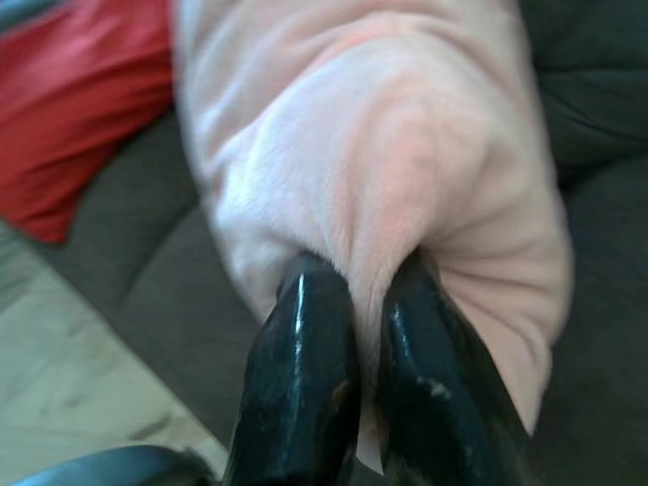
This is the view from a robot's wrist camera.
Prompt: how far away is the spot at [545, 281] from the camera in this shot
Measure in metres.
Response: 0.114 m

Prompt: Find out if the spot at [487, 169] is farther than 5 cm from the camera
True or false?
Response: true

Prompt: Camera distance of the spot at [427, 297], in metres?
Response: 0.063 m

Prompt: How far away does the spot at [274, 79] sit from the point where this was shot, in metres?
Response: 0.121 m

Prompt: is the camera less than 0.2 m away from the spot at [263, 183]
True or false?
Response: true

